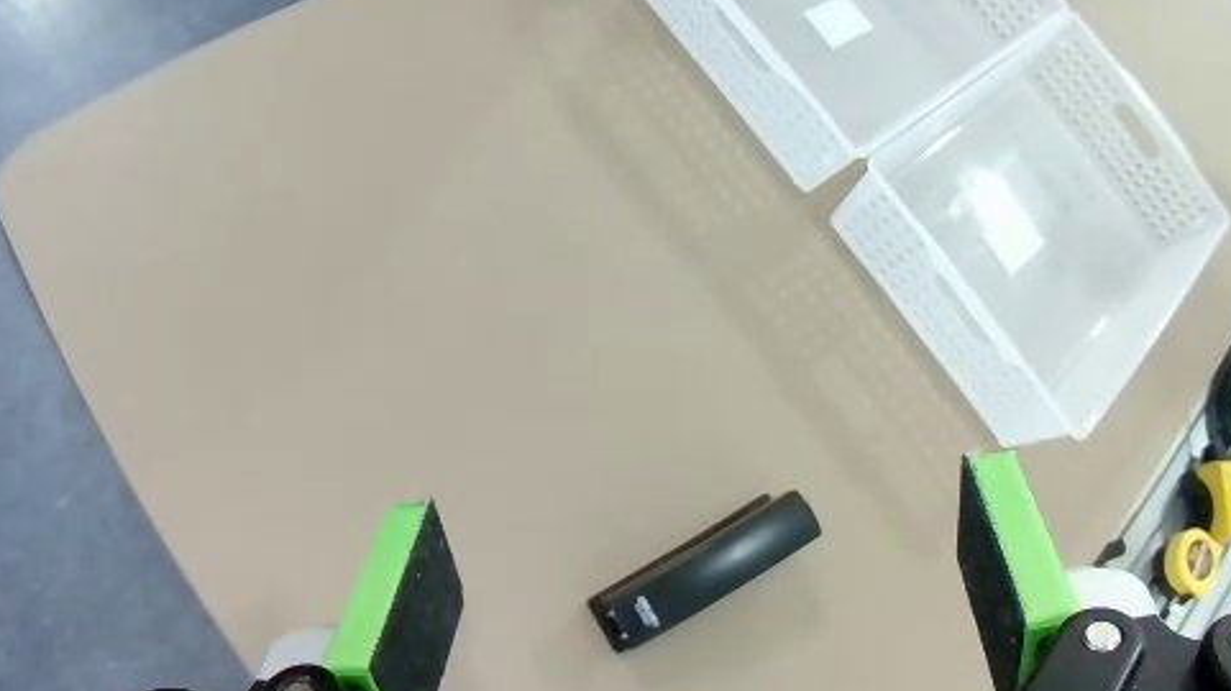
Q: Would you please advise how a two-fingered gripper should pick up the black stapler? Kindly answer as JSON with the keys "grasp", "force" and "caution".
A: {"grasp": "Close the fingers across its narrow width, near the middle of its length", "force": "Firm but moderate", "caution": "Avoid squeezing the top and bottom together, as that could eject a staple"}
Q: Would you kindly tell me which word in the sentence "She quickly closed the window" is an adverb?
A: Quickly
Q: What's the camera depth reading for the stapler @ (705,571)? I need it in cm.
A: 43.5 cm.
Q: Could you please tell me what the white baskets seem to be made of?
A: White translucent plastic
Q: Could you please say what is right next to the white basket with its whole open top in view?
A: Another white basket
